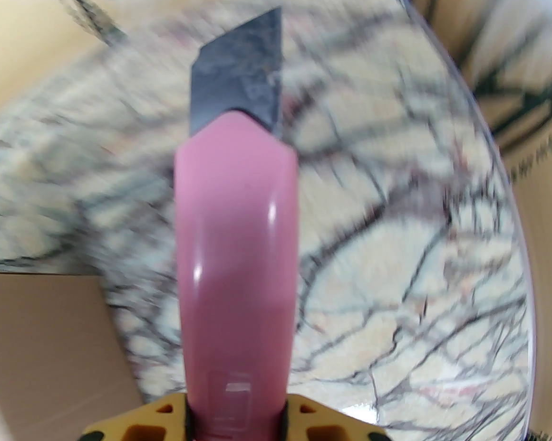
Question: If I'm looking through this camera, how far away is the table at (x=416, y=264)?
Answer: 25.4 centimeters

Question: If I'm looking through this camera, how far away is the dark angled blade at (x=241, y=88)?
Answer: 6.7 centimeters

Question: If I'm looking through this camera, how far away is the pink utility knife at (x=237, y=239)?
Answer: 6.1 centimeters

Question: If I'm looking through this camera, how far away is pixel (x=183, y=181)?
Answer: 6.1 centimeters

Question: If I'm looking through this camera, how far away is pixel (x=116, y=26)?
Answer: 31.1 centimeters

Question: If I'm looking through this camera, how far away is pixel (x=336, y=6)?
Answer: 30.0 centimeters

